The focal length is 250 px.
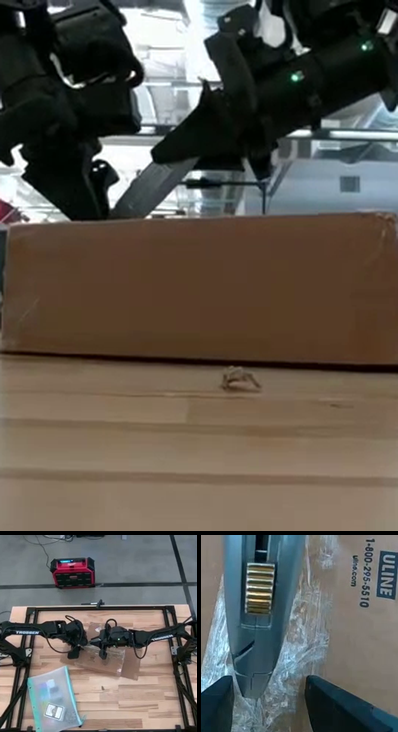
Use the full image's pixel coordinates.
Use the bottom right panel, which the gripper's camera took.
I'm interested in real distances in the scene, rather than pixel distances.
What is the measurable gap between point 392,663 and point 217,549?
0.358 feet

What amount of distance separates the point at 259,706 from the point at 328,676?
0.120ft

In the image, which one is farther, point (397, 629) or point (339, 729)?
point (397, 629)

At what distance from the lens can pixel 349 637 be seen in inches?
5.11

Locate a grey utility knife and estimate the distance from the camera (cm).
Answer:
[255, 590], 7.7 cm

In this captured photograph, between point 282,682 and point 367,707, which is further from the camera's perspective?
point 282,682

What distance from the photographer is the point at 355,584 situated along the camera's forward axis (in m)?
0.137

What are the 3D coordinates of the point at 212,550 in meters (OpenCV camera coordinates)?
(-0.048, -0.046, 0.133)

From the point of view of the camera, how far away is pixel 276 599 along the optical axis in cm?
8.1

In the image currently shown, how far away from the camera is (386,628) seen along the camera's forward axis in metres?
0.134

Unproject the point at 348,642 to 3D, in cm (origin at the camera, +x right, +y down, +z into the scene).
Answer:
(2.4, 0.5, 12.9)

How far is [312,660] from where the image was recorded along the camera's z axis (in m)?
0.124

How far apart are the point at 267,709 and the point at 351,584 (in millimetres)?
77

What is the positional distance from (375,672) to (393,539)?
2.79 inches

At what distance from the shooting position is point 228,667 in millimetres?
115

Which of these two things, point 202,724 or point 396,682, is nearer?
point 202,724

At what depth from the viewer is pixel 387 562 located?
5.58 inches

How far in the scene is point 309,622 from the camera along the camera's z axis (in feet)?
0.418
